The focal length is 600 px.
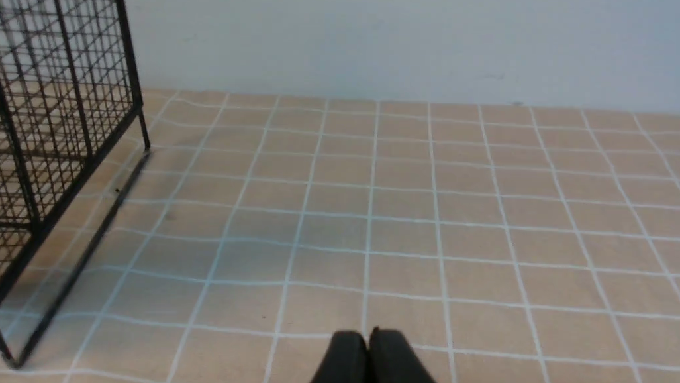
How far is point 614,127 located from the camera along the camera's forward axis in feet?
1.89

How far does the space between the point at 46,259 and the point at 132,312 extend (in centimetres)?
8.3

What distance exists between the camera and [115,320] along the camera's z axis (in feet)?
1.16

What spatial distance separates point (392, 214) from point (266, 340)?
0.15 meters

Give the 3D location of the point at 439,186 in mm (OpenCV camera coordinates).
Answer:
(80, -4, 482)

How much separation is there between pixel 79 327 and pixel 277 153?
8.90 inches

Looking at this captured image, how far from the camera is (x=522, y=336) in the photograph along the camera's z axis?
348 millimetres

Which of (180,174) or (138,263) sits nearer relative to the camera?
(138,263)

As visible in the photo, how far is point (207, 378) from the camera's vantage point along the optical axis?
1.042 feet

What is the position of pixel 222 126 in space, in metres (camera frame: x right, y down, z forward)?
(-0.108, -0.060, 0.558)

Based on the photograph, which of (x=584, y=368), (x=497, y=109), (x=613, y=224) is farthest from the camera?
(x=497, y=109)

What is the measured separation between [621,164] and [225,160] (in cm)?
33.8

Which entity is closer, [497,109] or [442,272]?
[442,272]

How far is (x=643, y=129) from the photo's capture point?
0.57 metres

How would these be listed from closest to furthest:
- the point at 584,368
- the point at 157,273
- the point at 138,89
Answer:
1. the point at 584,368
2. the point at 157,273
3. the point at 138,89

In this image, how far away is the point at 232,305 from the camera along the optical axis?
36.5cm

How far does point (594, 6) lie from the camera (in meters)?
0.55

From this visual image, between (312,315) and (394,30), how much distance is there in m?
0.32

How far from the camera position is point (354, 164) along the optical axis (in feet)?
1.67

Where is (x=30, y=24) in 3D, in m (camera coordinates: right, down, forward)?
(-0.295, -0.158, 0.588)

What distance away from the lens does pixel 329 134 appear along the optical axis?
55.2cm

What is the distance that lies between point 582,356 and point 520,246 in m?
0.10

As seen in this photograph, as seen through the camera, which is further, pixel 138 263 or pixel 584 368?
pixel 138 263
